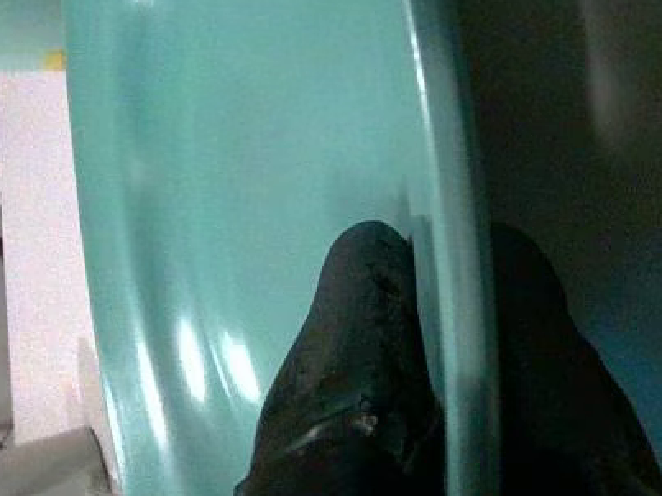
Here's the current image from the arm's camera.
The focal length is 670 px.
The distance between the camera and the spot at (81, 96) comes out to 9 inches.
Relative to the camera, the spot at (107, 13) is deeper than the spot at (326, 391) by 5 inches.
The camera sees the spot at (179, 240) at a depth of 8 inches.
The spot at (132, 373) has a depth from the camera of 9 inches.
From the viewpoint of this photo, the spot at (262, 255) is 6 inches away.
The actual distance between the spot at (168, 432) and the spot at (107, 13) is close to 5 inches.
